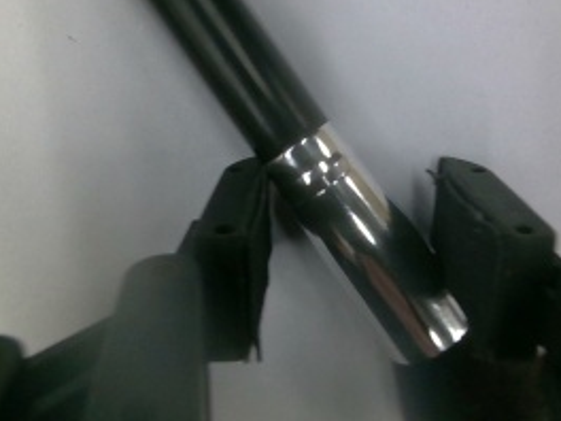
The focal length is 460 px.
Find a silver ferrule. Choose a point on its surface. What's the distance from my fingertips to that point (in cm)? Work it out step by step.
Where the fingertips would meet: pixel (348, 192), depth ≈ 11.2 cm
Silver ferrule: pixel (370, 237), depth ≈ 9.3 cm
Forward = object depth - fingertip depth = 9.3 - 11.2 = -1.9 cm
Right of the fingertips ≈ 0.3 cm
Down from the fingertips ≈ 0.8 cm
Distance = √(forward² + right² + down²) = √((-1.9)² + 0.3² + 0.8²) = 2.1 cm
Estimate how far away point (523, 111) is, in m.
0.105
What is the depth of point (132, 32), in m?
0.104
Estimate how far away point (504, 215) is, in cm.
7.0
